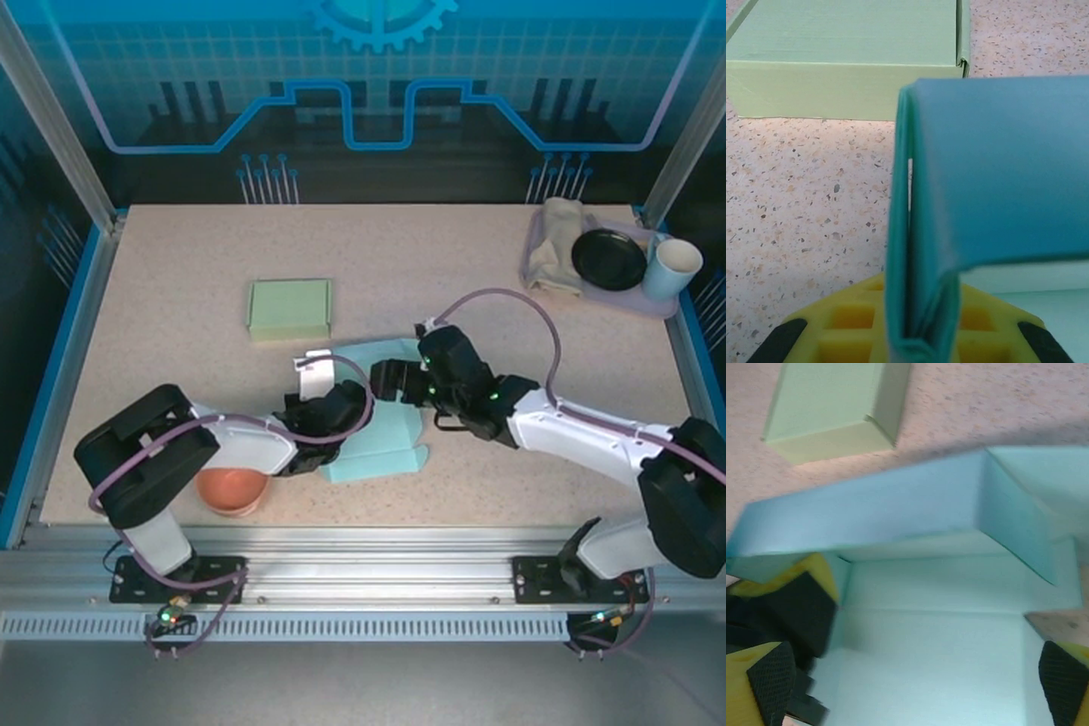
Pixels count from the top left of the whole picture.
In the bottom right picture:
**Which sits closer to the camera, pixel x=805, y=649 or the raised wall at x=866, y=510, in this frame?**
Looks like the raised wall at x=866, y=510.

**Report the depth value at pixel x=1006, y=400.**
Close to 227 mm.

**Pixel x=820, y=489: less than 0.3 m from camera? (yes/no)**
Yes.

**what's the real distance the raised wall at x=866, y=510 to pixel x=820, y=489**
Approximately 38 mm.

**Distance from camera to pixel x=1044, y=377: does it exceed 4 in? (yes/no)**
Yes.

